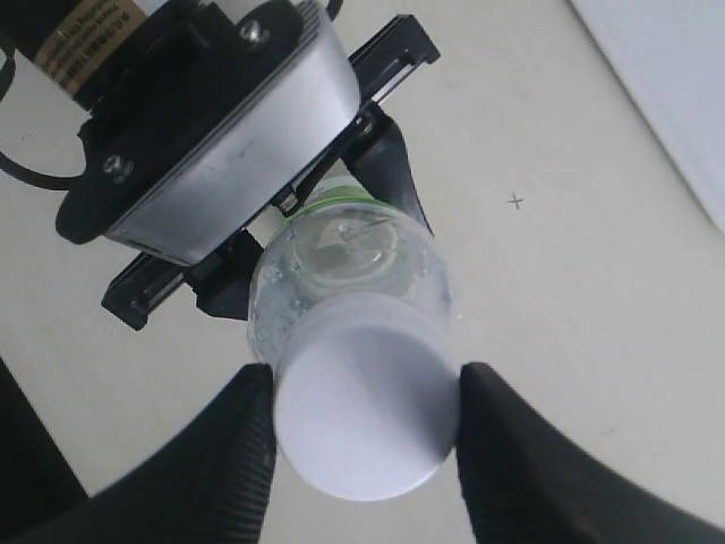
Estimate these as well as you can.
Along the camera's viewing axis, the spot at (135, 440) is 35.0 cm out.
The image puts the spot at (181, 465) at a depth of 7.9 cm.
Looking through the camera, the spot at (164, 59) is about 18.0 cm away.
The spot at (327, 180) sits 23.0 cm from the camera.
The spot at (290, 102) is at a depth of 13.5 cm.
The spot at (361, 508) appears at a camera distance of 33.9 cm.
